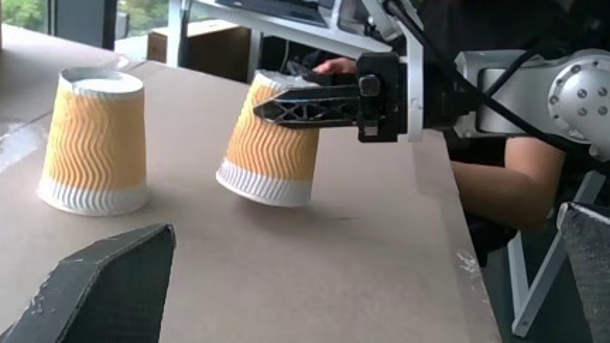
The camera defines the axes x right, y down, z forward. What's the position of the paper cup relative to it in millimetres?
-146, -20, 363

